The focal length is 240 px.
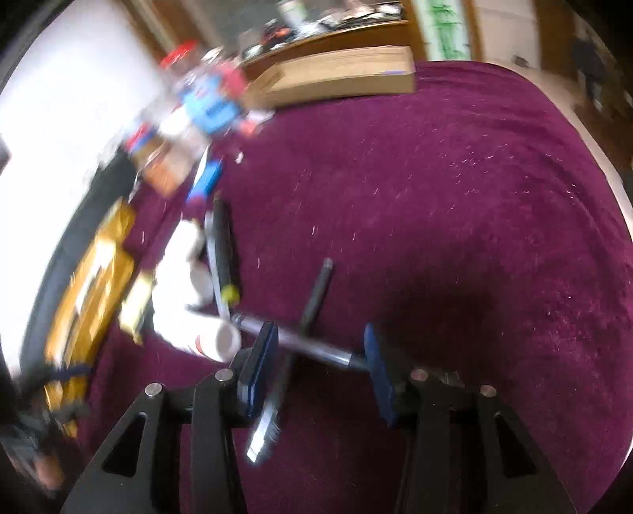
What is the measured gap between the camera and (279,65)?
0.42 m

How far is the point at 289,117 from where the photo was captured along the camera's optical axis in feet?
1.15

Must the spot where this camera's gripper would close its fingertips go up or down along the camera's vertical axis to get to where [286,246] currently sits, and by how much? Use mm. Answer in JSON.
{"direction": "up", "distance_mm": 53}

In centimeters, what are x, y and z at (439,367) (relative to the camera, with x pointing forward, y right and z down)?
(11.1, 6.5, 5.4)

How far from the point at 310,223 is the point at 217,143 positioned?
350 mm

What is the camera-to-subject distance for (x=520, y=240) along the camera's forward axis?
125 mm

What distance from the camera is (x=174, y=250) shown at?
0.685ft

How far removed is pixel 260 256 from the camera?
0.20 m

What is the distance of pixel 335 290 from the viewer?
16.0 cm

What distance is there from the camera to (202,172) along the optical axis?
0.33 metres

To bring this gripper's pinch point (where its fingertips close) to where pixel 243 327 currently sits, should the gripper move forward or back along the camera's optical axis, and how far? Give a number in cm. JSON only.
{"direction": "forward", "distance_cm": 3.2}

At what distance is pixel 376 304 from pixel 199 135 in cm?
45.4

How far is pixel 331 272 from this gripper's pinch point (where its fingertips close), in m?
0.05

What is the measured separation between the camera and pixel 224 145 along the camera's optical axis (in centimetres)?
38.5

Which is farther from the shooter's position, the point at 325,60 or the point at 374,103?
the point at 325,60

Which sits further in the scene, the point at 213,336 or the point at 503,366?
the point at 213,336

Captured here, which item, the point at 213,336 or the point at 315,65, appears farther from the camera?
the point at 315,65

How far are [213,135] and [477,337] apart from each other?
53.3 centimetres

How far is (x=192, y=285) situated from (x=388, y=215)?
16.0 centimetres

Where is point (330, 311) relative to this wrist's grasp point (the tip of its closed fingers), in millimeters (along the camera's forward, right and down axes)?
(24, 7, -8)

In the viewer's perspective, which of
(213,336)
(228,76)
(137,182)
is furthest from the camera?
(137,182)

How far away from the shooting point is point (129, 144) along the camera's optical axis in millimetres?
280

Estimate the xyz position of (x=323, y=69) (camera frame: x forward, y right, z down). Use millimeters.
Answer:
(409, 13, -438)

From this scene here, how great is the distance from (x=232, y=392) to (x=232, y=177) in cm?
29.2

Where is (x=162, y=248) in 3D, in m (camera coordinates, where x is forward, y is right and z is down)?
(0.278, -0.208, -0.024)

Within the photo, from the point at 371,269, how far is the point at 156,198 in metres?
0.45

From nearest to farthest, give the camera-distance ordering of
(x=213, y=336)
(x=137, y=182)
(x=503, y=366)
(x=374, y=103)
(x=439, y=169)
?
(x=503, y=366) < (x=213, y=336) < (x=439, y=169) < (x=374, y=103) < (x=137, y=182)
